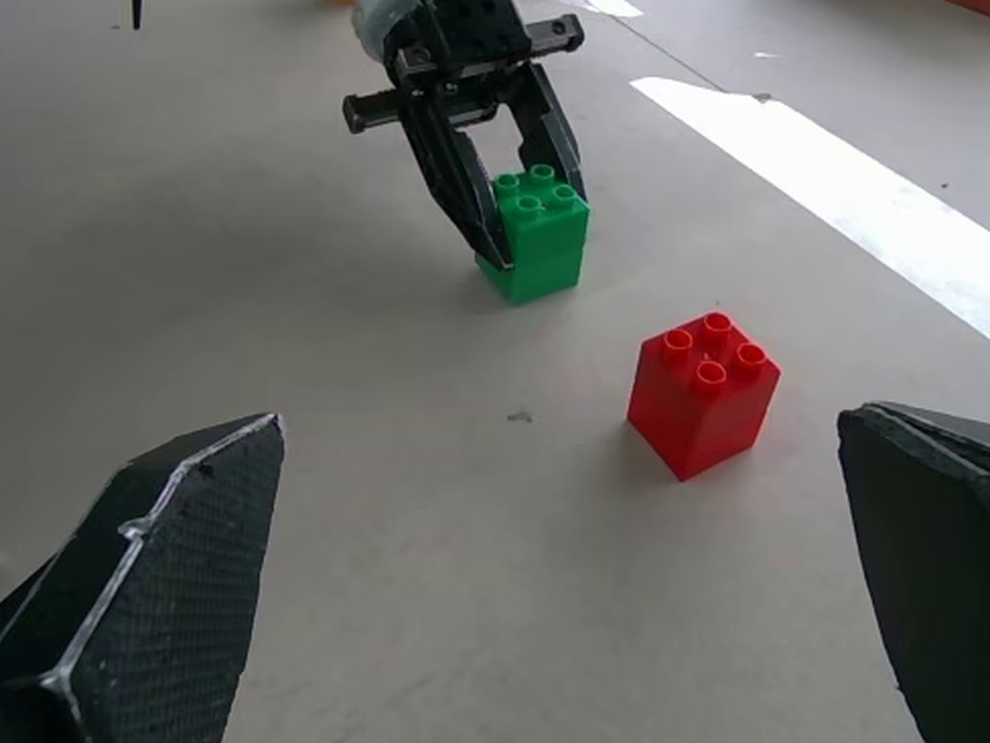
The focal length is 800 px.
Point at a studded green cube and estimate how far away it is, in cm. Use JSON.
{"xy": [544, 214], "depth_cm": 28.8}
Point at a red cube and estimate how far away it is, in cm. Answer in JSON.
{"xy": [702, 386], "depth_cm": 22.7}
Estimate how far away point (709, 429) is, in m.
0.234
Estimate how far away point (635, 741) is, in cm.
18.9
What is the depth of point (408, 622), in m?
0.211
